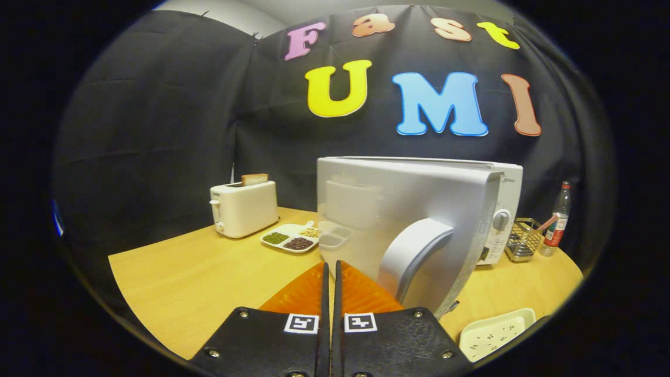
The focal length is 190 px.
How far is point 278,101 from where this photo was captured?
32.31 inches

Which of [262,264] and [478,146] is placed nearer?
[262,264]

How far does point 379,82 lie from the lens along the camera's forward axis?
633mm

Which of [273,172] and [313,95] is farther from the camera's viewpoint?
[273,172]

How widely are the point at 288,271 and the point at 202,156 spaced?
78.7 cm

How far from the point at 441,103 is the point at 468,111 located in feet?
0.347

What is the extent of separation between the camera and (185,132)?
25.97 inches

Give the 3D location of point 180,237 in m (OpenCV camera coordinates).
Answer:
(-0.502, 0.185, 0.457)

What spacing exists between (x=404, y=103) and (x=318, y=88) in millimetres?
383

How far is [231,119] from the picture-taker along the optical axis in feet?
2.939

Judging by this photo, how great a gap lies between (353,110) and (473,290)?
744 millimetres

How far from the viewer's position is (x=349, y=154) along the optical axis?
72.1 centimetres

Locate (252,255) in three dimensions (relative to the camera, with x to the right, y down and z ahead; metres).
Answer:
(-0.203, 0.189, 0.418)

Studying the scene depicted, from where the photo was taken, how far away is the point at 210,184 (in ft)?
2.728

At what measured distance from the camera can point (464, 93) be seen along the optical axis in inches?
19.46

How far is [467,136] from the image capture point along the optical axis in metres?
0.523

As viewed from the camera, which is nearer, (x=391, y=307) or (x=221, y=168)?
(x=391, y=307)
